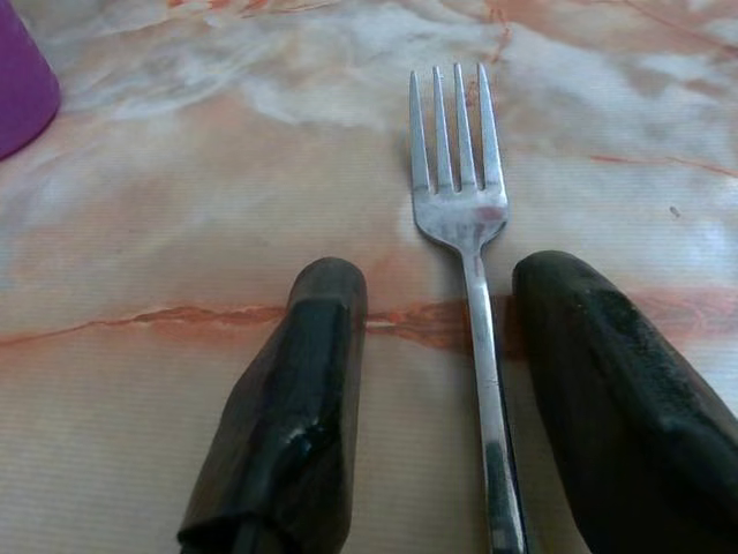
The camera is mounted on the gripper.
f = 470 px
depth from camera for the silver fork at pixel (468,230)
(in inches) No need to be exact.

~5 in

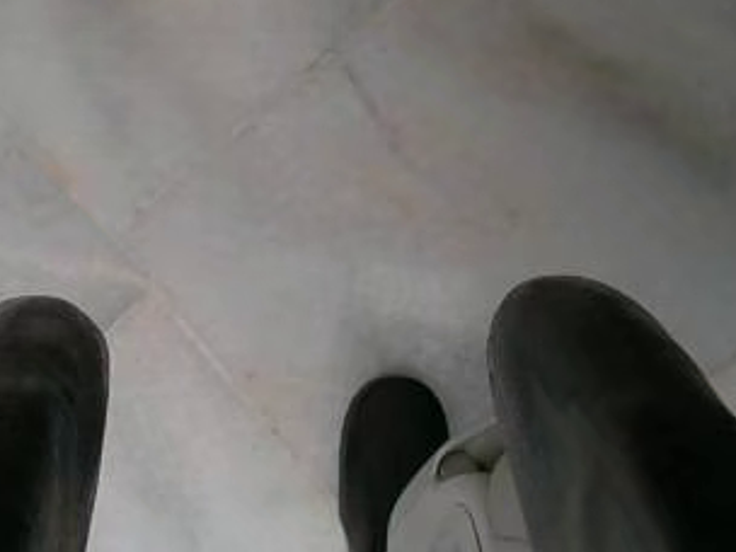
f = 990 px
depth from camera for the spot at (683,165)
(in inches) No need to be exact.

~26 in

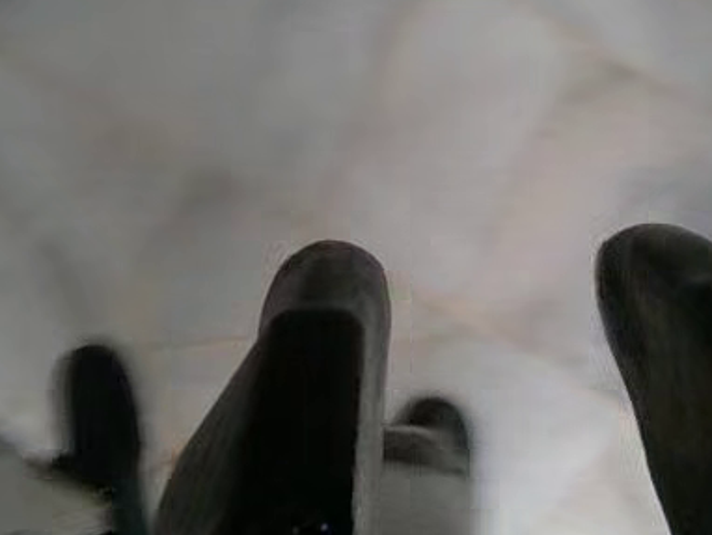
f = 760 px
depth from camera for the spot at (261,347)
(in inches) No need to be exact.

~3 in

